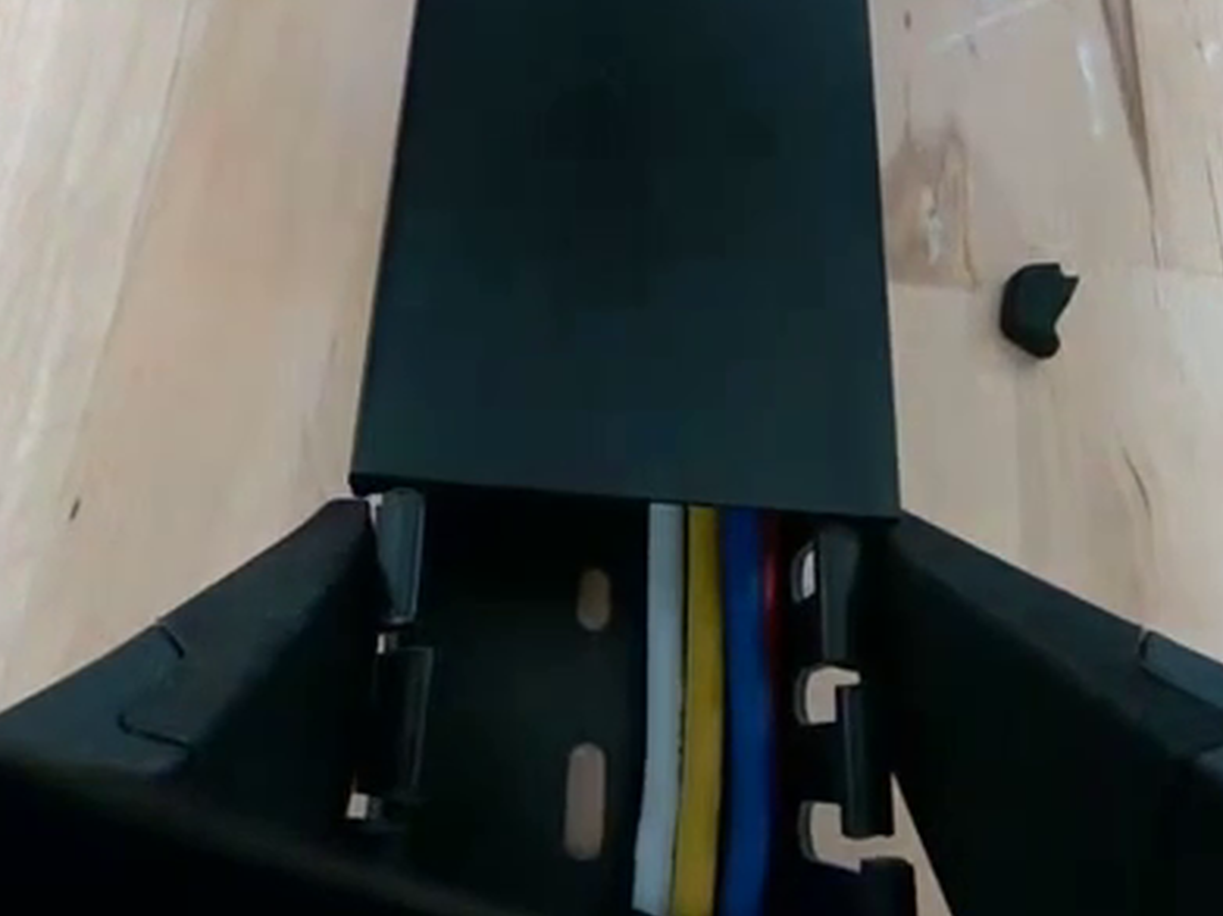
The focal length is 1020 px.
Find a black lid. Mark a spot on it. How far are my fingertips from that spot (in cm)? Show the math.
Where the fingertips would meet: pixel (627, 560), depth ≈ 11.0 cm
Black lid: pixel (633, 295), depth ≈ 9.7 cm
Forward = object depth - fingertip depth = 9.7 - 11.0 = -1.3 cm
Right of the fingertips ≈ -0.1 cm
Down from the fingertips ≈ -2.7 cm
Straight-line distance = √(forward² + right² + down²) = √((-1.3)² + (-0.1)² + (-2.7)²) = 3.0 cm
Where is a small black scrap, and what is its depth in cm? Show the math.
Pixel: (1036, 298)
Edge pixels: (1023, 347), (1048, 263)
Size in the image = √((1048 - 1023)² + (347 - 263)²) = 88 px
Actual size ≈ 1.4 cm
Distance from the camera = focal length · actual size / size in the image = 1020 · 1.4 / 88 = 16.2 cm
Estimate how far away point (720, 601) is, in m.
0.101
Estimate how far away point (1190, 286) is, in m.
0.159
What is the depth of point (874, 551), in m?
0.096
